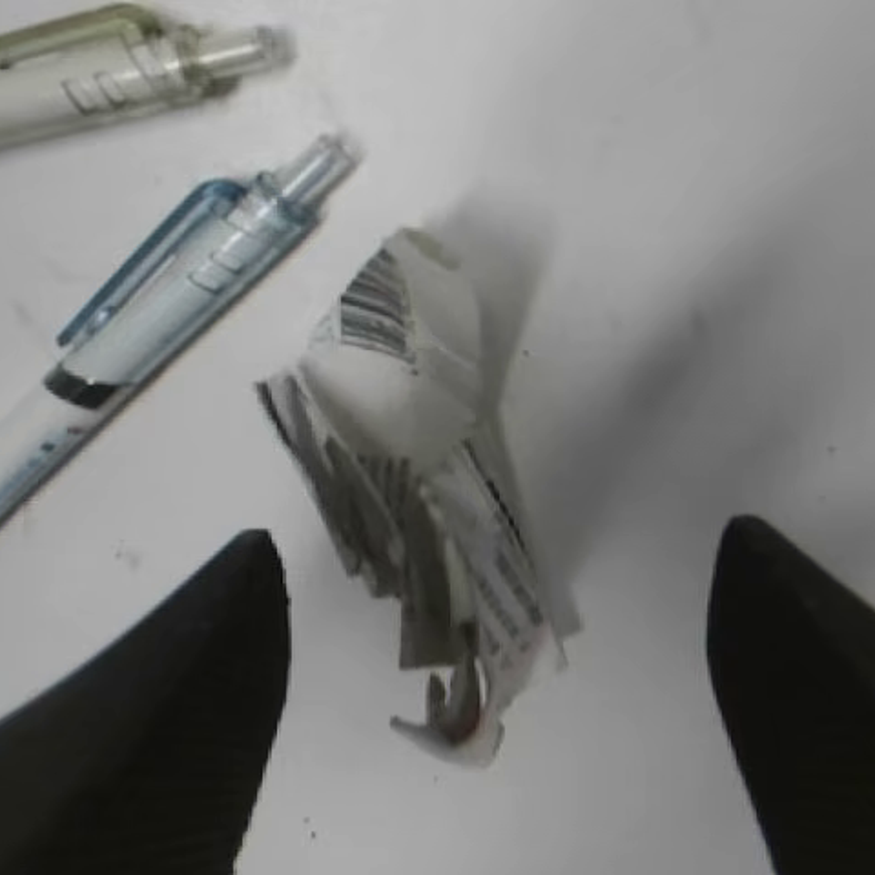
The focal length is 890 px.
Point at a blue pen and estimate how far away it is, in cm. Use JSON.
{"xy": [232, 232], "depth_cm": 14.0}
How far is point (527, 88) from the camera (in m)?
0.13
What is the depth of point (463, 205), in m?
0.14
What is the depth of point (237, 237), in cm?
14.0
